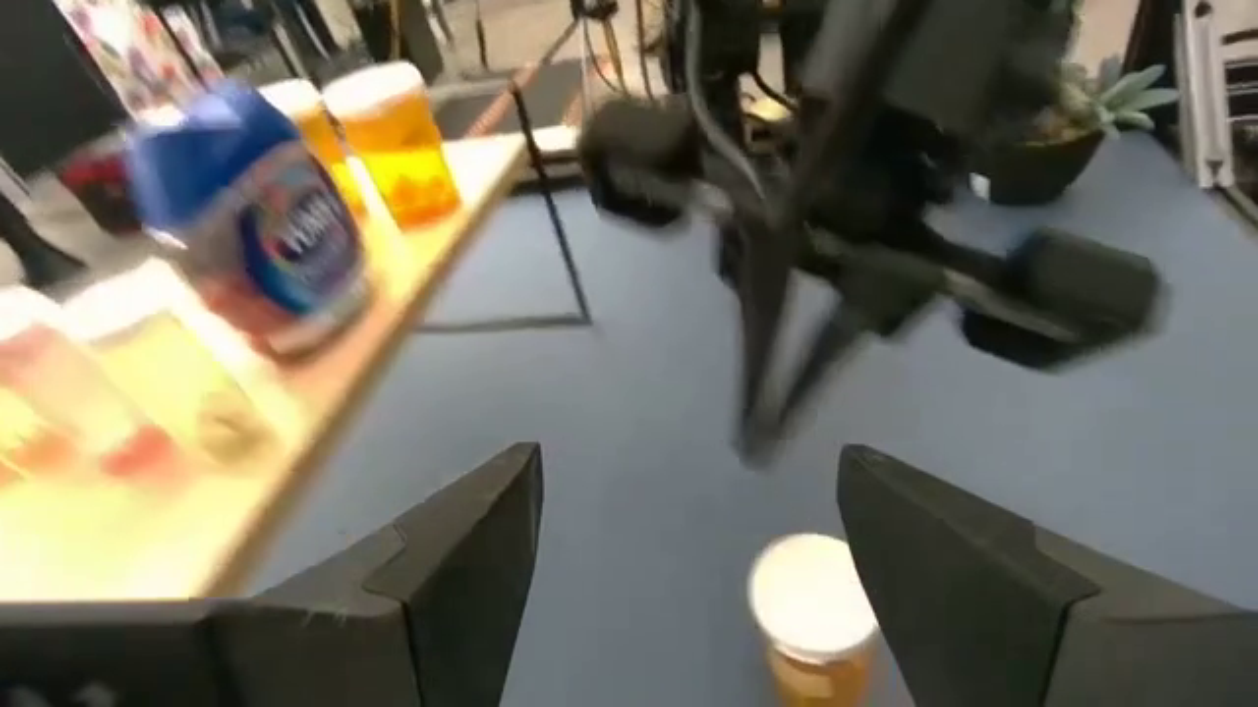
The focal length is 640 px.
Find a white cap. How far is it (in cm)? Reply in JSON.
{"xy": [810, 601], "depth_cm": 22.1}
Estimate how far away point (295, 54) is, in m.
3.67
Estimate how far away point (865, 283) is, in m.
0.20
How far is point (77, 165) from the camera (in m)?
3.06
